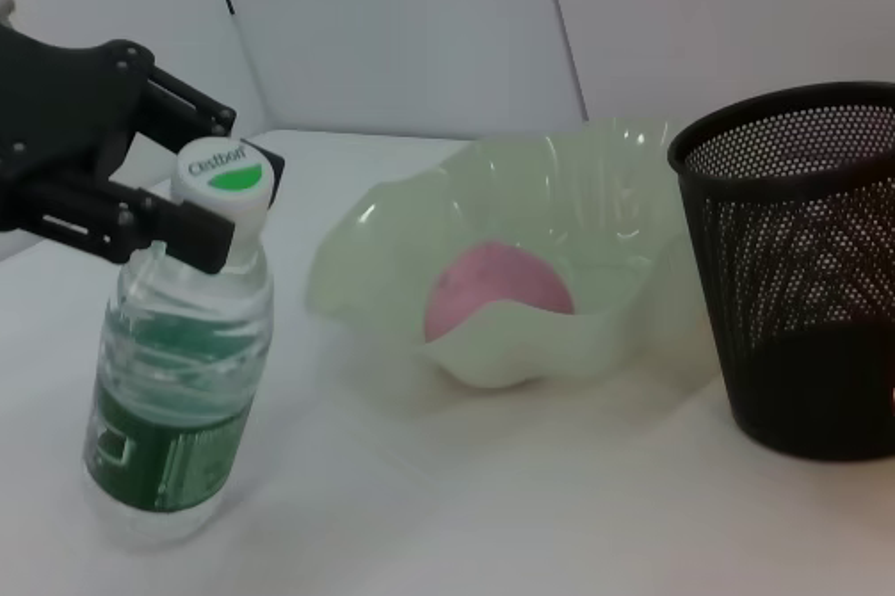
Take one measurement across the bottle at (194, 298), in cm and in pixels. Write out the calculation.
Physical span ≈ 14.3 cm
Endpoints: (141, 512), (235, 139)
Span in the image = √((235 − 141)² + (512 − 139)²) = 385 px
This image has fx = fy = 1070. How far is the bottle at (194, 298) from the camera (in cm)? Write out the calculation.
Distance from the camera = focal length × physical span / span in the image = 1070 × 14.3 / 385 = 39.7 cm
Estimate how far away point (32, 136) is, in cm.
32.4
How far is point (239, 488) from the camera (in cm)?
45.8
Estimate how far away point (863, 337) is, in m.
0.34
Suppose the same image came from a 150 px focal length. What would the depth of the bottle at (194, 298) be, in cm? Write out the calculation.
Distance from the camera = focal length × physical span / span in the image = 150 × 14.3 / 385 = 5.6 cm
